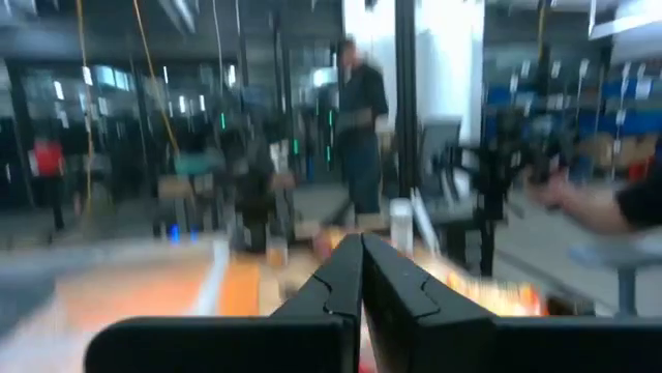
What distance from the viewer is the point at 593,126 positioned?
15.809ft

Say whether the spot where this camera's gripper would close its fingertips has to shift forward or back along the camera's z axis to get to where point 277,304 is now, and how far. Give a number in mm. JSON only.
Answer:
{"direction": "forward", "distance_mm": 434}

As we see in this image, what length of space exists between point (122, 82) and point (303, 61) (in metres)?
2.063

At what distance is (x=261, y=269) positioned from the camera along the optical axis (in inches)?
26.88

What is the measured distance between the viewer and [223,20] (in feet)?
12.400

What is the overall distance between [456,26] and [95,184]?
4701 mm

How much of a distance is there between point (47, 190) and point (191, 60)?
7.252 feet

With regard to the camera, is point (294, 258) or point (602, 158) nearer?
point (294, 258)

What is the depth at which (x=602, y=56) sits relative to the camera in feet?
15.411

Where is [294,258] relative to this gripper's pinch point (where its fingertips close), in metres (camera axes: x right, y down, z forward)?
(-0.095, 0.131, 0.622)

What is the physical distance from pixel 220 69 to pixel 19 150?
2384 mm

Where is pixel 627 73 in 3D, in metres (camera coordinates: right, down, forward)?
(4.112, -1.624, 4.631)

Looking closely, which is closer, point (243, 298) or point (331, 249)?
point (243, 298)

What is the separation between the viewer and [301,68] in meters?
3.905

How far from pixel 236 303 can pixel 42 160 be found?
4484 millimetres

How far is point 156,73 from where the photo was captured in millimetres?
3786

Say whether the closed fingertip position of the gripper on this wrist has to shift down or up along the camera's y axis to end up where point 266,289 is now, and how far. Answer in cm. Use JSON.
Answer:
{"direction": "down", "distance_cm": 15.9}

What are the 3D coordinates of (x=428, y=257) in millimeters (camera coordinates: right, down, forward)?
(200, 142, 702)

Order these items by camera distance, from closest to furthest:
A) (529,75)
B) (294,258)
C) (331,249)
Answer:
(331,249), (294,258), (529,75)

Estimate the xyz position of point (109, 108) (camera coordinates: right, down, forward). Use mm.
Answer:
(-2546, -920, 3767)

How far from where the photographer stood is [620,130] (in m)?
4.760

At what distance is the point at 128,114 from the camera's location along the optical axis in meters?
3.810

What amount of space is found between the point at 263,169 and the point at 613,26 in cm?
609.9

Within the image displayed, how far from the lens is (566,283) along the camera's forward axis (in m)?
2.280

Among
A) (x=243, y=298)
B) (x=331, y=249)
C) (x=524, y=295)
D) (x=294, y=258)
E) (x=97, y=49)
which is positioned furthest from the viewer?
(x=97, y=49)

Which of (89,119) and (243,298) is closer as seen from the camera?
(243,298)

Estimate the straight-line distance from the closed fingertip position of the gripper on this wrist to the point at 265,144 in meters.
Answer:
0.547
